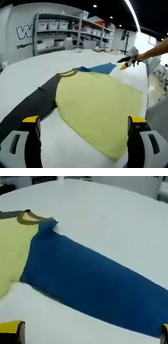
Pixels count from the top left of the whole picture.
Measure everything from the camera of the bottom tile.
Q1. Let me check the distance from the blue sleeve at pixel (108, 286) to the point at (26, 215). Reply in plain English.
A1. As the crow flies, the blue sleeve at pixel (108, 286) to the point at (26, 215) is 0.341 meters.

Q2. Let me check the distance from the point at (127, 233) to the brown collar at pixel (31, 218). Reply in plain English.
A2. As the crow flies, the point at (127, 233) to the brown collar at pixel (31, 218) is 0.285 meters.

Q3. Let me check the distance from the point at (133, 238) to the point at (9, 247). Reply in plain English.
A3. As the crow flies, the point at (133, 238) to the point at (9, 247) is 0.303 meters.

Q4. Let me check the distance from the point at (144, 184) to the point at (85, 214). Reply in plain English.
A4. As the crow flies, the point at (144, 184) to the point at (85, 214) is 2.273 meters.

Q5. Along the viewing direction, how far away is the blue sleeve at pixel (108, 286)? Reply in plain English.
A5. The blue sleeve at pixel (108, 286) appears at a camera distance of 0.208 meters.

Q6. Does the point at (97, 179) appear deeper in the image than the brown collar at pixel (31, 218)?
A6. Yes

